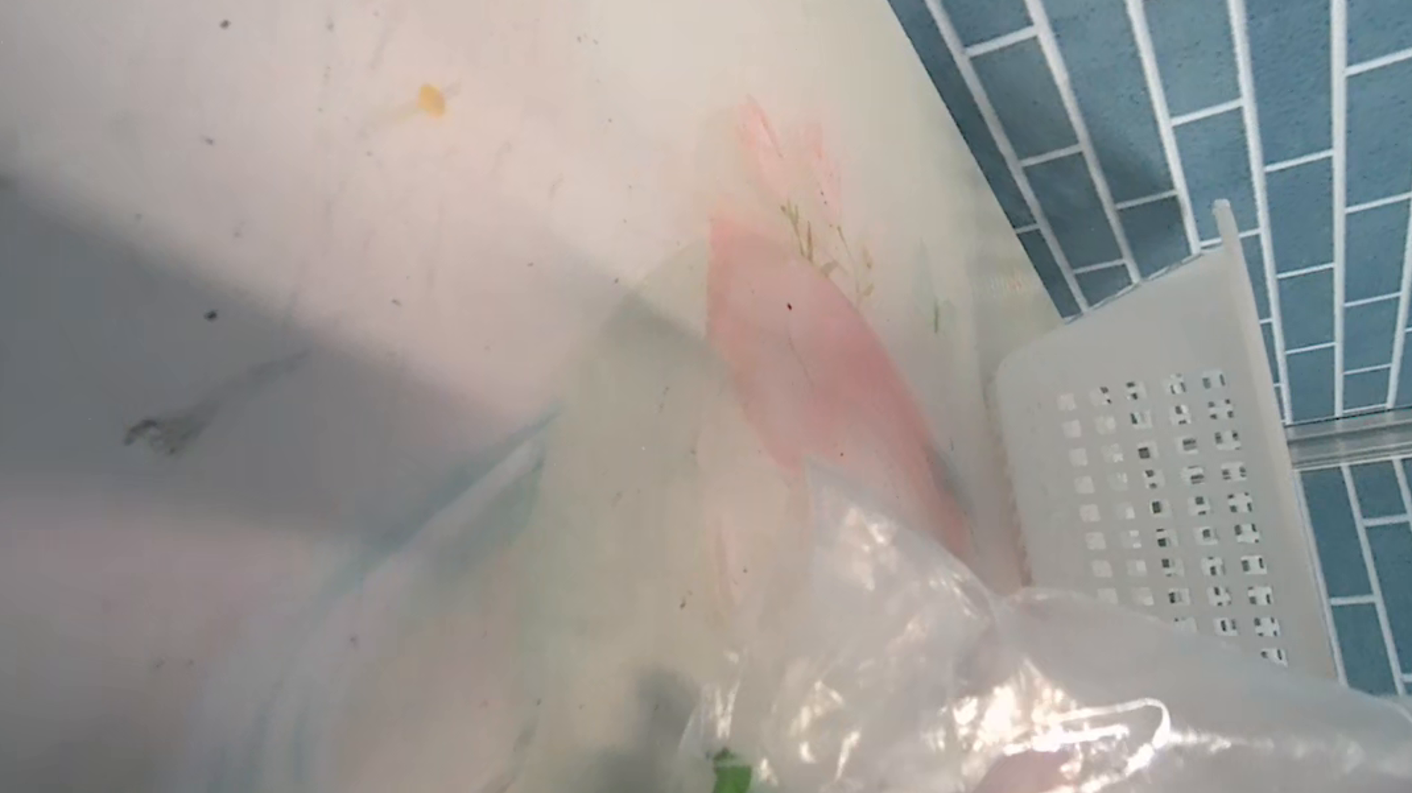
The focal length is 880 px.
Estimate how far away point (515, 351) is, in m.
0.138
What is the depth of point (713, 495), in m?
0.180
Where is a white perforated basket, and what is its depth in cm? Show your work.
Position in the image: (1156, 488)
Endpoints: (1017, 501), (1283, 438)
Apparent span = √((1283 - 1017)² + (501 - 438)²) = 273 px
True span ≈ 10.4 cm
Distance = focal length × true span / apparent span = 880 × 10.4 / 273 = 33.5 cm
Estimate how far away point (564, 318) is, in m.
0.150
